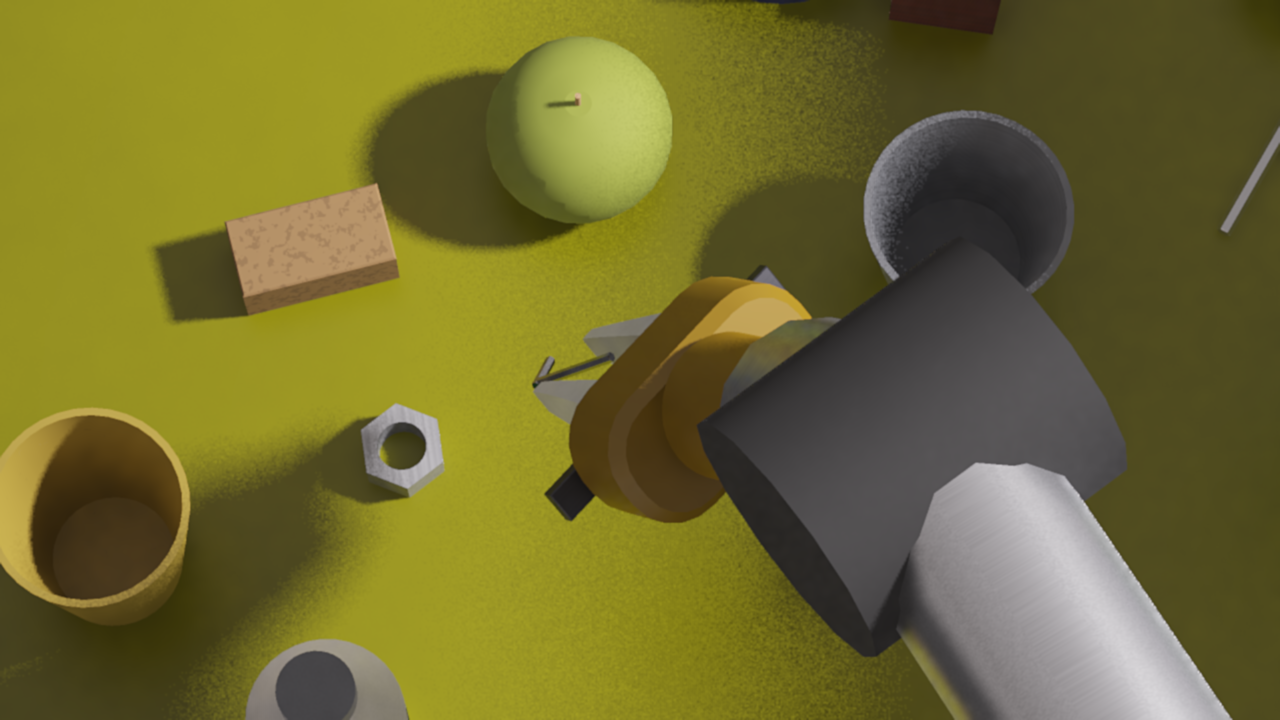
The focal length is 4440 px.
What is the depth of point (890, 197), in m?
1.860
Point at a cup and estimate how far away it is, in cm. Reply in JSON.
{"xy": [94, 514], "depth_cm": 186.4}
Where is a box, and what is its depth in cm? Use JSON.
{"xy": [312, 249], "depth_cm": 186.6}
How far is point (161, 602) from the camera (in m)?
1.847
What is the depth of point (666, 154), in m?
1.865
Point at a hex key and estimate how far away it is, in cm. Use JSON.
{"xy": [571, 370], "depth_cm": 177.1}
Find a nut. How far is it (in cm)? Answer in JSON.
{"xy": [394, 425], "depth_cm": 186.5}
